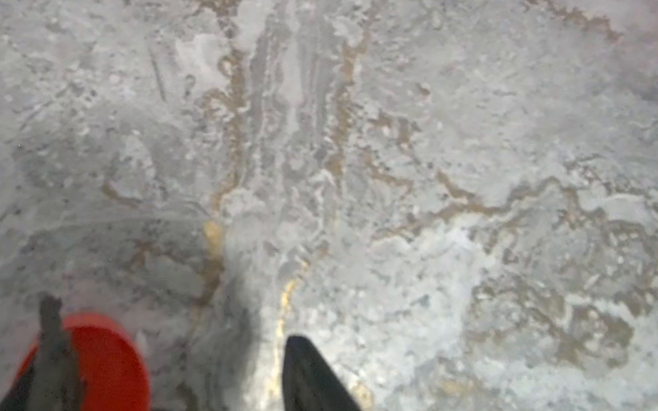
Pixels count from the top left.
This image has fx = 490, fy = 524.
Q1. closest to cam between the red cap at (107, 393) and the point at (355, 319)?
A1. the red cap at (107, 393)

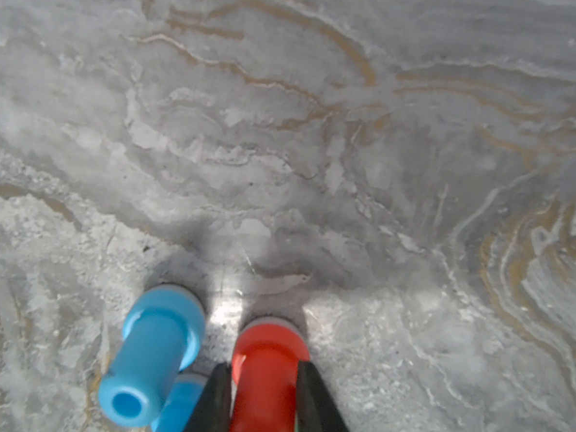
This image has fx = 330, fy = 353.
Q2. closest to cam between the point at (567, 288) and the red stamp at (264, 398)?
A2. the red stamp at (264, 398)

